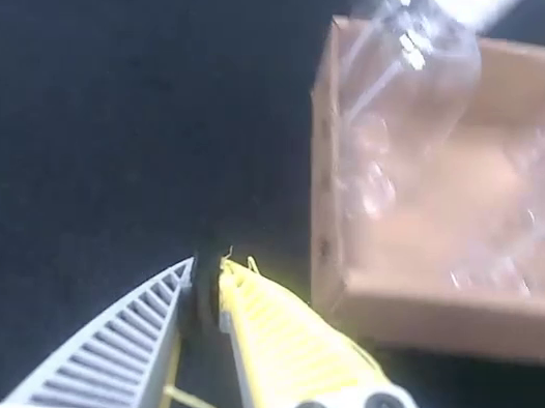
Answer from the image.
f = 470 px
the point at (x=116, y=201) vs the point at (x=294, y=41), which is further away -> The point at (x=294, y=41)
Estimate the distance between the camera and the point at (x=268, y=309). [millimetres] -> 106 mm
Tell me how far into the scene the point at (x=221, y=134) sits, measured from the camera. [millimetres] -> 237 mm
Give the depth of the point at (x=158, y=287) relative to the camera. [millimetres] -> 117 mm
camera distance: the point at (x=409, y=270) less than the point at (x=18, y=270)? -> Nope
